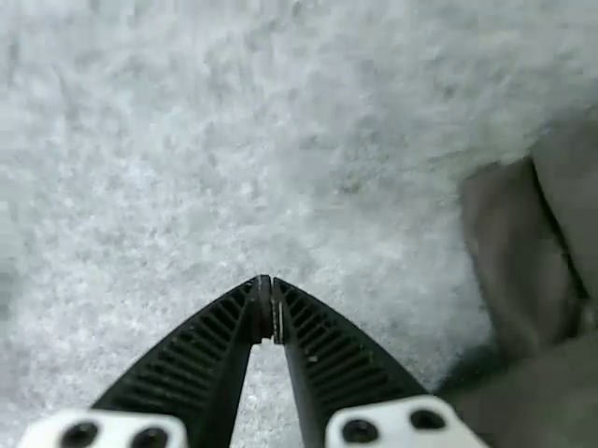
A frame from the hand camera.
Input: In the actual world, point [336, 239] is how far from point [456, 168] (millimeters)?
Output: 53 mm.
Input: What depth does the camera see point [353, 328] at (millimeters)?
Output: 103 mm.
Input: Compare the depth of point [122, 327] and point [469, 72]. Which is farther?
Output: Point [122, 327].
Input: I'd like to know the distance between point [469, 72] and point [188, 184]. [millimeters]
Output: 111 mm.
Input: how far apart point [353, 328] and point [54, 147]
[millimeters]
Output: 128 mm.
Input: Tell me if point [188, 184] is nearer to the camera than 70 mm.
Output: Nope.
Input: Say the depth of point [456, 168]. [millimeters]
Output: 162 mm.
